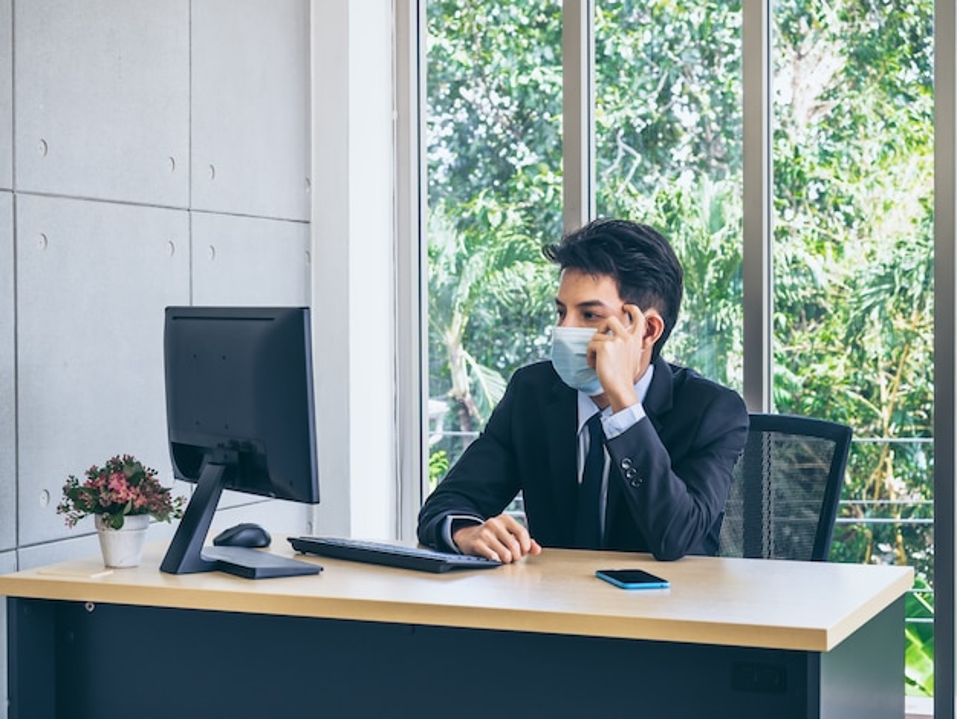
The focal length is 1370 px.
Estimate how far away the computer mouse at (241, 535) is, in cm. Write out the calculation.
Endpoints: (213, 538), (271, 540)
Physical size ~ 10.8 cm
Apparent size = sqrt((271 - 213)**2 + (540 - 538)**2) = 58 px
Distance = focal length * physical size / apparent size = 1370 * 10.8 / 58 = 255.1 cm
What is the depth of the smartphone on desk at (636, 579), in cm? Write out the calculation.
Endpoints: (600, 579), (666, 579)
Physical size ~ 10.2 cm
Apparent size = 666 - 600 = 66 px
Distance = focal length * physical size / apparent size = 1370 * 10.2 / 66 = 211.7 cm
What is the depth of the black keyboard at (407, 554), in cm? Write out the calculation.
Endpoints: (288, 541), (491, 569)
Physical size ~ 35.3 cm
Apparent size = sqrt((491 - 288)**2 + (569 - 541)**2) = 205 px
Distance = focal length * physical size / apparent size = 1370 * 35.3 / 205 = 235.9 cm
